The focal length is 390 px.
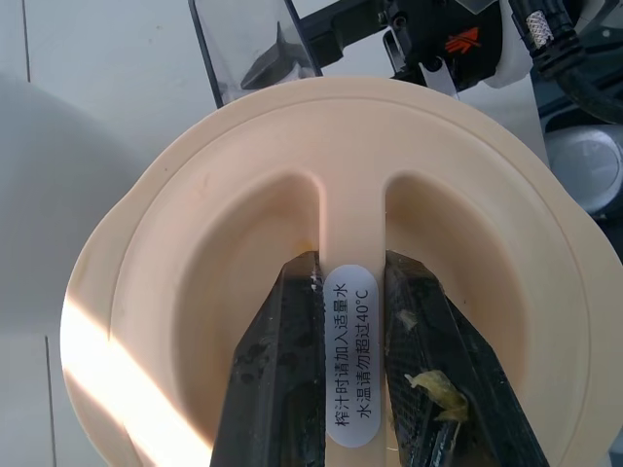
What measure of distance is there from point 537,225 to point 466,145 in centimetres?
2.7

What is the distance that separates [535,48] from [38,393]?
0.336 metres

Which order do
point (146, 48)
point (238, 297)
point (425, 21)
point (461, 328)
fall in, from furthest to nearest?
1. point (146, 48)
2. point (425, 21)
3. point (238, 297)
4. point (461, 328)

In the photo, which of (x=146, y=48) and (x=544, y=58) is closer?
(x=544, y=58)

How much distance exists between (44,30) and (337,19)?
25.1 cm

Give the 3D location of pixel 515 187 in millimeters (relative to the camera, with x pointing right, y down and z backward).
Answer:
(52, -12, -96)

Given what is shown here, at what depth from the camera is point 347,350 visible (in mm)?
85

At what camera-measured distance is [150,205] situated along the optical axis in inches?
3.72

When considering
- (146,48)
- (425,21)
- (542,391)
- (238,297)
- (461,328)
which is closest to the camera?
(461,328)

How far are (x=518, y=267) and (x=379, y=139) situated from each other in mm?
47

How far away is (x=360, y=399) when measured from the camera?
8.5cm

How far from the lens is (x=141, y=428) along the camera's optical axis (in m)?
0.089

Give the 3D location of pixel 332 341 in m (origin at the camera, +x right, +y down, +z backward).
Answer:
(0.005, 0.024, -0.084)

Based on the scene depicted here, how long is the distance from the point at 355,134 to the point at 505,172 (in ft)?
0.129

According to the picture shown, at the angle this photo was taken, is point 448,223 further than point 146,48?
No

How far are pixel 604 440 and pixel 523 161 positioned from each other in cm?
6.7

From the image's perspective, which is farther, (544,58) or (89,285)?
(544,58)

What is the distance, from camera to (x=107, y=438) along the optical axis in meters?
0.087

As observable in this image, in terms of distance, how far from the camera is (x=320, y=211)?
94 millimetres

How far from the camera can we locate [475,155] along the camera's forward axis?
0.098 m

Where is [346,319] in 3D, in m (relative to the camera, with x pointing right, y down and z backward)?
(0.008, 0.019, -0.085)

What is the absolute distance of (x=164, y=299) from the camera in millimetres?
91

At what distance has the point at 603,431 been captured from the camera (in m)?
0.086
